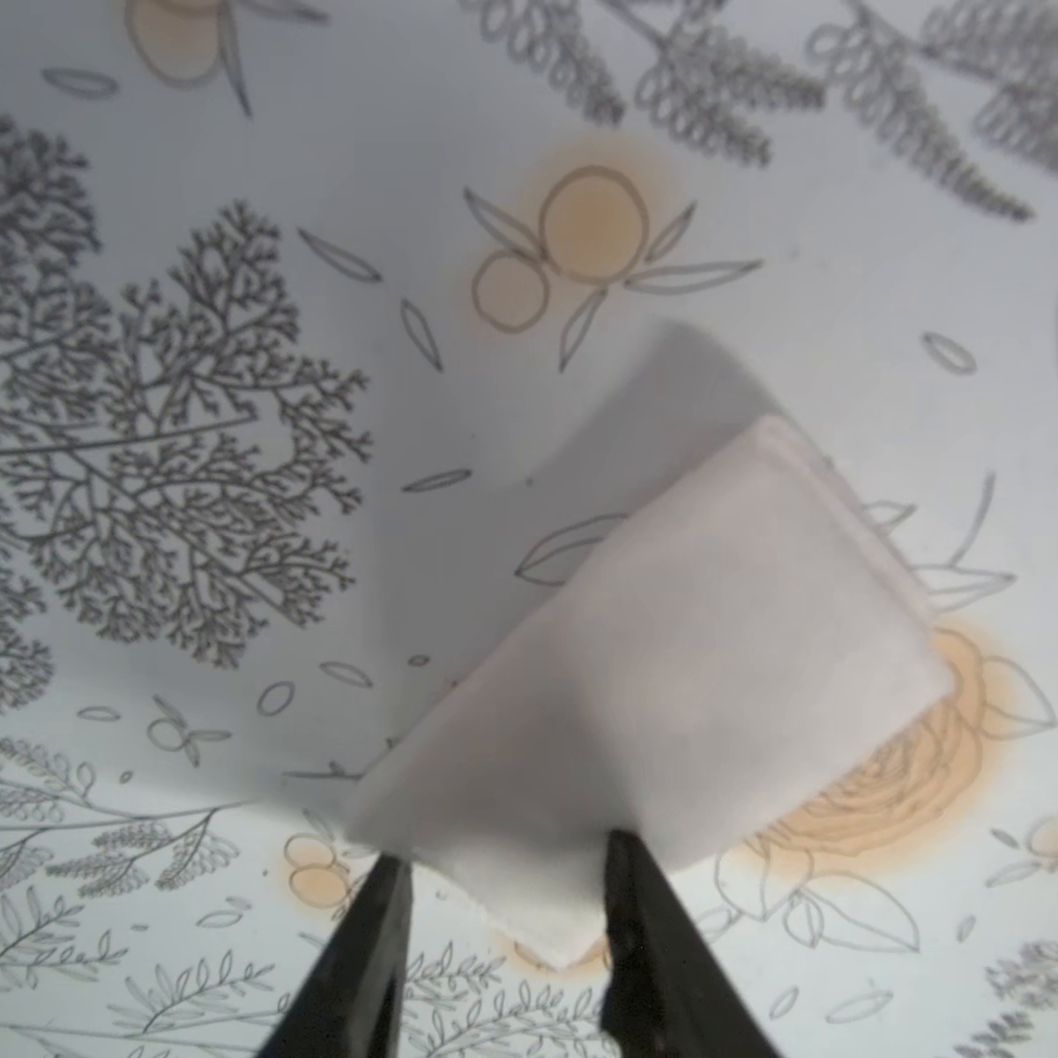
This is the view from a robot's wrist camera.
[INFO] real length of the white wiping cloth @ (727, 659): 83 mm
